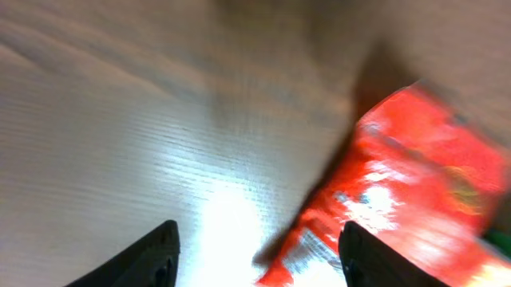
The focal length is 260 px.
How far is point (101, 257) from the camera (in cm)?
18.5
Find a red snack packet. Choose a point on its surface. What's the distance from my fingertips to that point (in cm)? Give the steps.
Where the fingertips would meet: pixel (254, 235), depth: about 9.5 cm
Red snack packet: pixel (416, 184), depth: about 14.7 cm
Forward = object depth - fingertip depth = 14.7 - 9.5 = 5.2 cm
Right of the fingertips: about 9.1 cm
Down from the fingertips: about -1.0 cm
Total distance = sqrt(forward^2 + right^2 + down^2) = sqrt(5.2^2 + 9.1^2 + (-1.0)^2) = 10.5 cm
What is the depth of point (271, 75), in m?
0.155
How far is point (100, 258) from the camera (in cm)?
18.5
